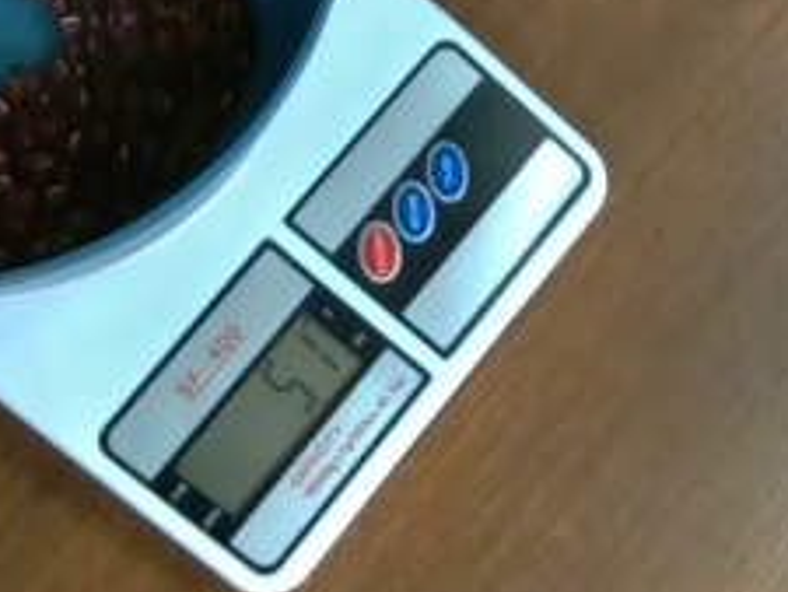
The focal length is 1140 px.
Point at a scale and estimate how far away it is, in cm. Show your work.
Location: (236, 369)
Edges: (77, 464), (440, 10)
Size in the image = √((440 - 77)² + (464 - 10)²) = 581 px
Physical size ≈ 15.2 cm
Distance = focal length · physical size / size in the image = 1140 · 15.2 / 581 = 29.8 cm
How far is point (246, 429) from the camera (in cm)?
28.9
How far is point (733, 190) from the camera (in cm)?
33.6
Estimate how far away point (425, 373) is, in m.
0.30
